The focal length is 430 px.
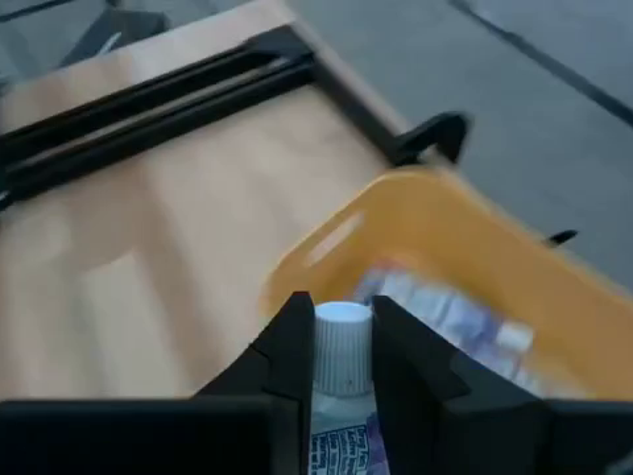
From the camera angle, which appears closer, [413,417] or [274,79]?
[413,417]

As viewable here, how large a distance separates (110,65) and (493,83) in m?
1.68

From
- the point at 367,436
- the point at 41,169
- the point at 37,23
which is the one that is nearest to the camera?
the point at 367,436

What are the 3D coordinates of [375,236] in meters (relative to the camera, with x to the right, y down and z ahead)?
(0.040, 0.000, 0.293)

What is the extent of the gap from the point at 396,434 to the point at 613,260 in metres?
1.50

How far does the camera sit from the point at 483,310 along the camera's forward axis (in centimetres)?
28.7

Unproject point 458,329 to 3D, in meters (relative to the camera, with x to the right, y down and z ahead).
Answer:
(0.093, 0.060, 0.283)

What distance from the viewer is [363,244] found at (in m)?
0.29

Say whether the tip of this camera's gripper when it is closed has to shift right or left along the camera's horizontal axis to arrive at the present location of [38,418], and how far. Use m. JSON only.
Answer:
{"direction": "left", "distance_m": 0.030}

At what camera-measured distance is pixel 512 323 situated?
28.5 cm

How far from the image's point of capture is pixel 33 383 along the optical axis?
0.29 m

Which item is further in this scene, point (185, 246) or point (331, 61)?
point (331, 61)

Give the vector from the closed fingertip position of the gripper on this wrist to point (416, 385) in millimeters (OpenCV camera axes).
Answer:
(9, 4, -42)

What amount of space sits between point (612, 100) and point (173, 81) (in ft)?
6.07

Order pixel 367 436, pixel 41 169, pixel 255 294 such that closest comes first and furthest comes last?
pixel 367 436, pixel 255 294, pixel 41 169

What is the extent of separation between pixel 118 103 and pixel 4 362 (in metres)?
0.26

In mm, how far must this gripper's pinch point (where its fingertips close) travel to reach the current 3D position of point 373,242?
189

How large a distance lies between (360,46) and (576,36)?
0.96 m

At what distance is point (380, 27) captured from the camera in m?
2.06

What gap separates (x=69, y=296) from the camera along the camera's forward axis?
0.33 meters

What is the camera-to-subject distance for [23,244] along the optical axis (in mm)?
358

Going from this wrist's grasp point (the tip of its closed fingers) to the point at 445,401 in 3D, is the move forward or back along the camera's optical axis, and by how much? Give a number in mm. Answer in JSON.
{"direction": "back", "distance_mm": 50}

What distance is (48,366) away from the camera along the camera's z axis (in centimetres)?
29.8

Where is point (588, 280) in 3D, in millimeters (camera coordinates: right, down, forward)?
(145, 23, 232)

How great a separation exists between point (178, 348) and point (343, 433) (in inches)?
9.11

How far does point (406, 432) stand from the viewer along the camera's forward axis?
7.2 cm

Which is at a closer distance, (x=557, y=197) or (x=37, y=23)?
(x=557, y=197)
